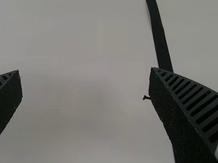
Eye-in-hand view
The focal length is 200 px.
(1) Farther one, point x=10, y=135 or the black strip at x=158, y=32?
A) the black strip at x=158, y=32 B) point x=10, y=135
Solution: A
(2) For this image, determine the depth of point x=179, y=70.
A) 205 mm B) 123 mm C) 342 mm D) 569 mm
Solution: C
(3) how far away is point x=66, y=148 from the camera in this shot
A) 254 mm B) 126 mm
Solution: A
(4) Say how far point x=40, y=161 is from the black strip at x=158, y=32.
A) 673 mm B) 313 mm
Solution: B
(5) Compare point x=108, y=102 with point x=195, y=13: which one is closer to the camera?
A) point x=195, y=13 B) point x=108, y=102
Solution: B
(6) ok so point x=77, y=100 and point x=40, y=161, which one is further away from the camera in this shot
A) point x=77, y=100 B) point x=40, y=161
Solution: A
